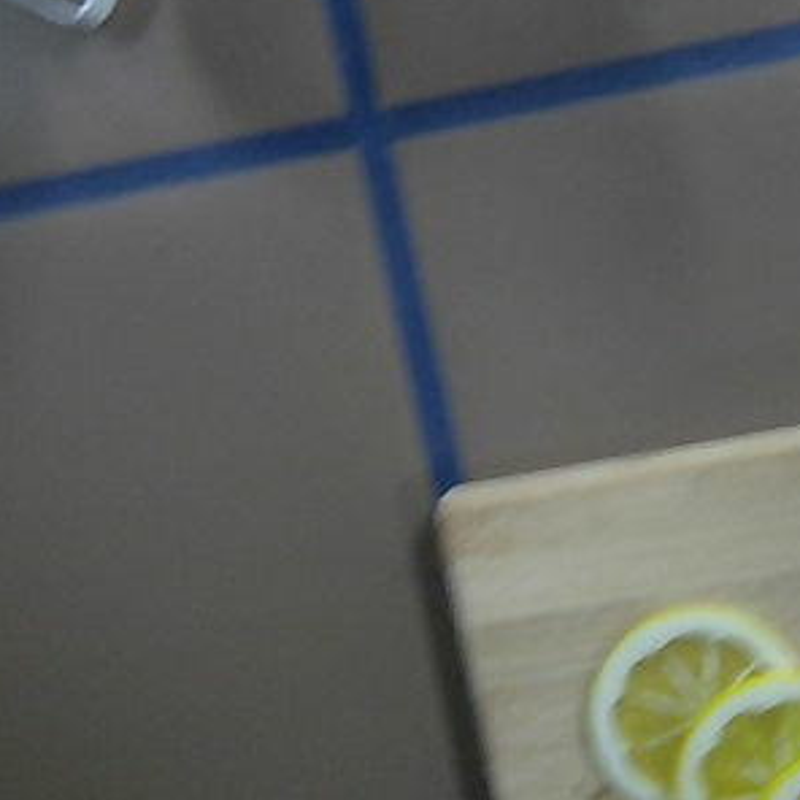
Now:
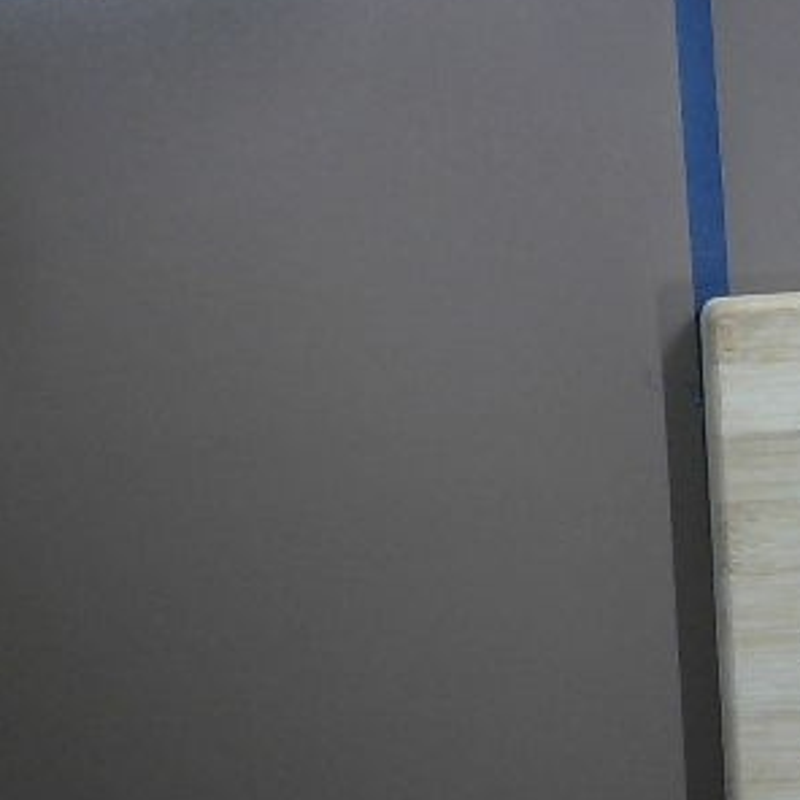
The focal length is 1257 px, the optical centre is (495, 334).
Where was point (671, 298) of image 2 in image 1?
[409, 494]
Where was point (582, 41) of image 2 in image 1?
[289, 263]
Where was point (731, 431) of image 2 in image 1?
[476, 622]
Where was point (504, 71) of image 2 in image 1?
[217, 301]
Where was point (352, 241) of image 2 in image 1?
[94, 483]
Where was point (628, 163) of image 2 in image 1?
[349, 374]
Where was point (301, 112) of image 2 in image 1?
[27, 364]
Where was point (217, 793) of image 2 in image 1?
out of view
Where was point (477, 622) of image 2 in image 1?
out of view
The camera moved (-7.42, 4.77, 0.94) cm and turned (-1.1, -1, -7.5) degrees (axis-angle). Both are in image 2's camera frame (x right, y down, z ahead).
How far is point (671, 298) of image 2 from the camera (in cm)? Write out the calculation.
Match in image 1: (409, 494)
Lens distortion: small
Without the rotation = (409, 494) rotated by (1.1, 1, 7.5) degrees = (413, 458)
Parallax in x = 413 - 671 = -258 px
Pixels from centre = 413 - 495 = -82 px
Depth = (focal length × move right - pixels from centre × move ahead) / parallax = (1257 × (-7.42) - (-82) × 0.94) / (-258) = (-9326.94 - (-77.08)) / (-258) = -9249.86 / (-258) = 35.9 cm
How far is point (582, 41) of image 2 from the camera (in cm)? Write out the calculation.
Match in image 1: (289, 263)
Lens distortion: small
Without the rotation = (289, 263) rotated by (1.1, 1, 7.5) degrees = (324, 214)
Parallax in x = 324 - 582 = -258 px
Pixels from centre = 324 - 495 = -171 px
Depth = (focal length × move right - pixels from centre × move ahead) / parallax = (1257 × (-7.42) - (-171) × 0.94) / (-258) = (-9326.94 - (-160.74)) / (-258) = -9166.2 / (-258) = 35.5 cm
